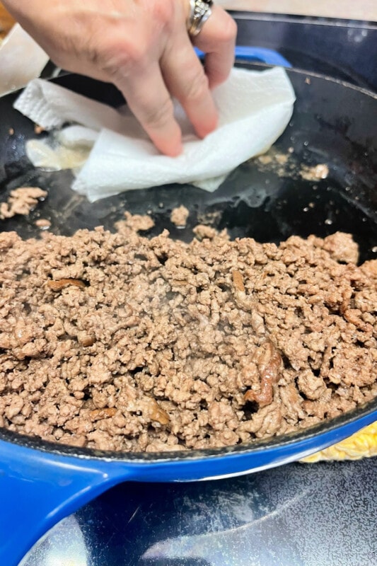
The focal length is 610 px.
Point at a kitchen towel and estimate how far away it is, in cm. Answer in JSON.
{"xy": [139, 156], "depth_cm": 45.6}
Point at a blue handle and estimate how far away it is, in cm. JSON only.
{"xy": [257, 55], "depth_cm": 50.5}
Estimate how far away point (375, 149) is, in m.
0.448
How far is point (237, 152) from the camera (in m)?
0.457
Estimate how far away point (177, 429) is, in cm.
32.6
